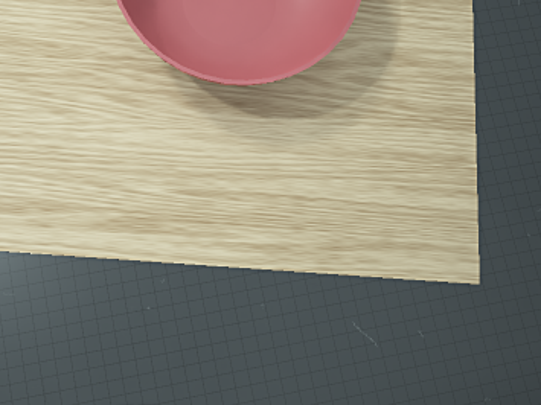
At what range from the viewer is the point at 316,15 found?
0.39 metres

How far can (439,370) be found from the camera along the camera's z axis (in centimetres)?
36.8

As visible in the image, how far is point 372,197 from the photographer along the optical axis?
385mm

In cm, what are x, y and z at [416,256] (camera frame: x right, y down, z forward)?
(10.5, 4.1, 38.3)

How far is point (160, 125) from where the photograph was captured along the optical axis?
1.183ft

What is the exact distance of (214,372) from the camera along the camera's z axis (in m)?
0.33

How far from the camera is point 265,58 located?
380 millimetres

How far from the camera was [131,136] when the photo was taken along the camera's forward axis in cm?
35.4

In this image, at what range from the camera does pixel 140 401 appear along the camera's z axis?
315mm

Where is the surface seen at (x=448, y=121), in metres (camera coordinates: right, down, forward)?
(0.133, -0.062, 0.413)

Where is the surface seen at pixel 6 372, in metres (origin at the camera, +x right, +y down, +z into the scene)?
(-0.180, 0.116, 0.298)

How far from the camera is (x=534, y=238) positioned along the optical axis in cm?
40.7
